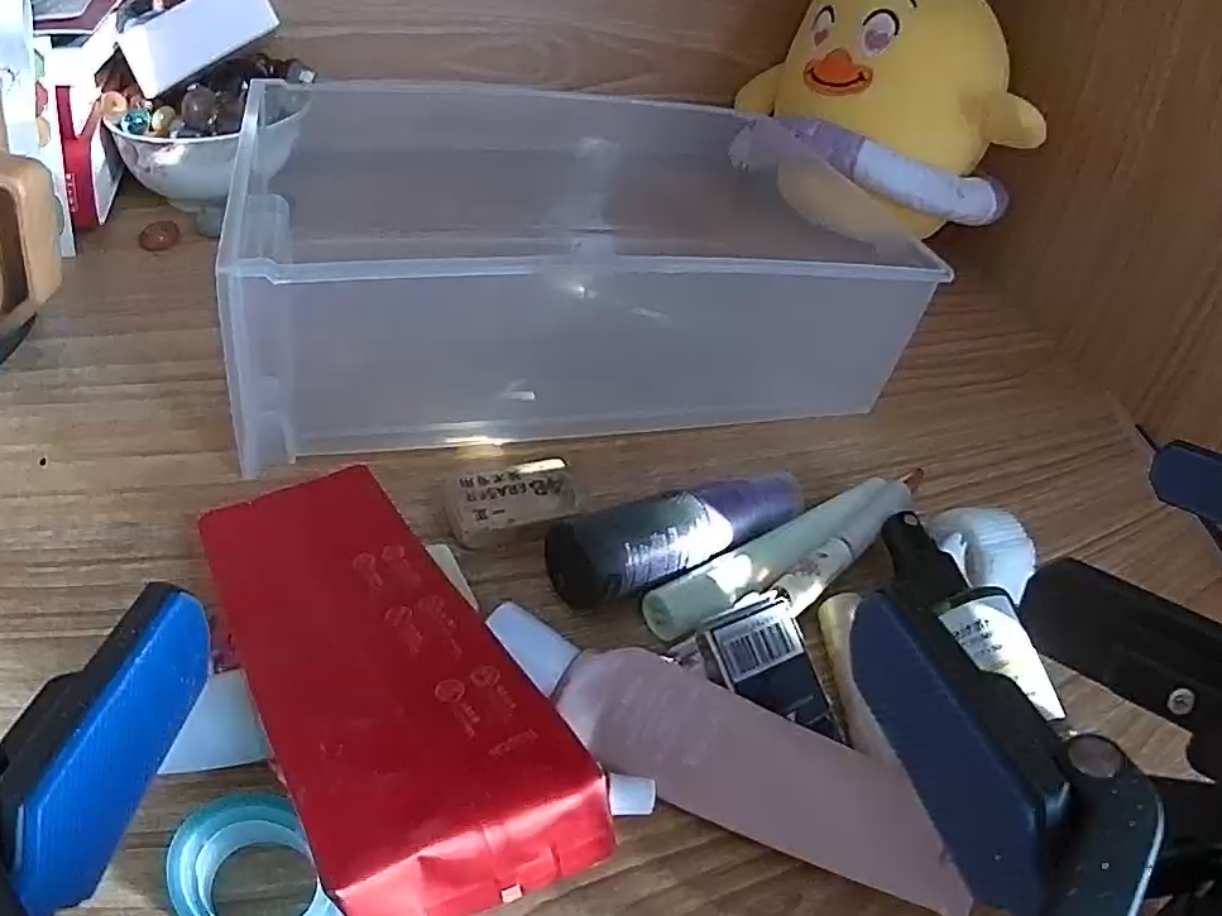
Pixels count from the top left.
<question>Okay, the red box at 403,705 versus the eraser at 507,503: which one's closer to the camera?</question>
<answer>The red box is nearer the lens.</answer>
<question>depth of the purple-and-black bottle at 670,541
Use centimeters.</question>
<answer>Around 21.3 centimeters.</answer>
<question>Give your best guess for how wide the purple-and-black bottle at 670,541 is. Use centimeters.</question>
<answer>Around 2.4 centimeters, I'd say.</answer>
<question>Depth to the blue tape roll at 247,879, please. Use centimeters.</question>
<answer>I'd say 13.5 centimeters.</answer>
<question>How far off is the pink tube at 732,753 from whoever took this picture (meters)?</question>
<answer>That's 0.160 meters.</answer>
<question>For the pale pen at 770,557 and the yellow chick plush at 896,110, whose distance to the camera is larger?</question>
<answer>The yellow chick plush, it's more distant.</answer>
